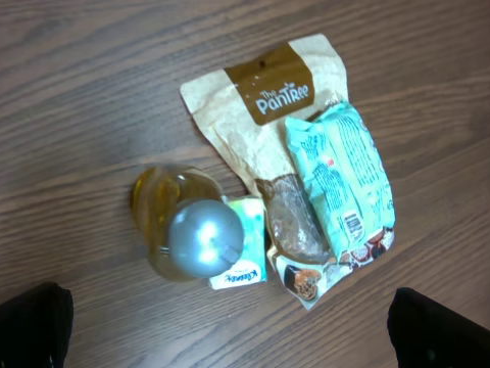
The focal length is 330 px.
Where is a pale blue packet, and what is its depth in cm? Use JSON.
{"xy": [335, 156], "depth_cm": 27.9}
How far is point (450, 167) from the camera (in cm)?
38.3
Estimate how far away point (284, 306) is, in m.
0.32
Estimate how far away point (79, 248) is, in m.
0.27
